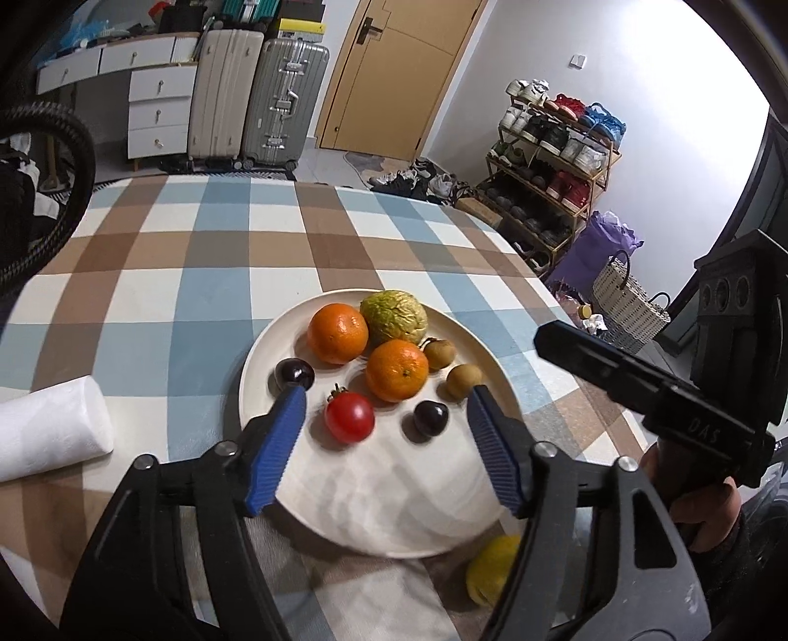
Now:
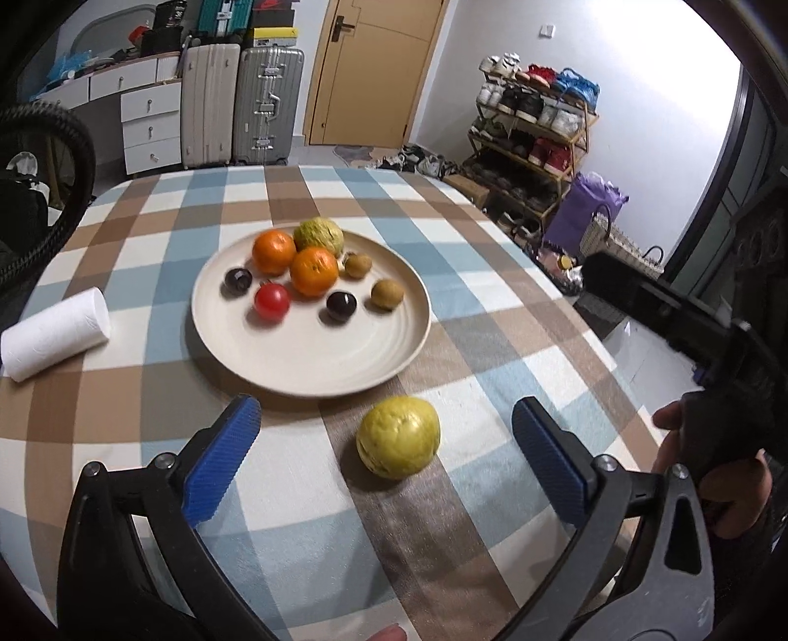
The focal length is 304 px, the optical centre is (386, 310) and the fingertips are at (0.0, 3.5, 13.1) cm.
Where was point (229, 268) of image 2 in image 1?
[282, 356]
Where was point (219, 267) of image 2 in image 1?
[266, 349]
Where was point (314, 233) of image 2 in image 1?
[397, 318]
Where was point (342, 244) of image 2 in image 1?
[425, 329]
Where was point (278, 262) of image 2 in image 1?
[348, 353]
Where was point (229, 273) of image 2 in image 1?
[284, 367]
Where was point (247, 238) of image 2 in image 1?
[299, 309]
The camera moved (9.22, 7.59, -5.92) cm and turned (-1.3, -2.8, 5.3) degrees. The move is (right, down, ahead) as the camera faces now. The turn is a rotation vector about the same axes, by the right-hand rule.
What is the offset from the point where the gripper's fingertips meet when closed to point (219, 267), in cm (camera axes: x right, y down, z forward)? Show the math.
Match in image 1: (266, 349)
Lens distortion: too large to triangulate
Estimated depth ≈ 26.8 cm
Right of the camera ≈ -16.6 cm
Down from the camera ≈ -4.3 cm
From the fingertips = (right, down, depth) - fingertips = (-16.6, -4.3, 26.8) - (0.0, 3.5, 13.1) = (-16.6, -7.8, 13.7) cm
Would the fingertips close on that exact spot? no
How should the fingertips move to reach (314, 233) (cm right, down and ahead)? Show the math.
Match in image 1: (397, 318)
Lens distortion: small
Corrected for the turn = (397, 318) rotated by (1.3, 2.8, -5.3) degrees = (412, 309)
Shift in x = 412 - 314 = 98 px
Pixels from centre = 412 - 386 = 26 px
Depth = (focal length · move right - pixels from centre · move ahead) / shift = (304 · 9.22 - 26 · (-5.92)) / 98 = (2802.88 - (-153.92)) / 98 = 2956.8 / 98 = 30.2 cm
Right of the camera ≈ -7.4 cm
Down from the camera ≈ -7.9 cm
From the fingertips = (right, down, depth) - fingertips = (-7.4, -7.9, 30.2) - (0.0, 3.5, 13.1) = (-7.4, -11.4, 17.1) cm
Would the fingertips close on that exact spot? no
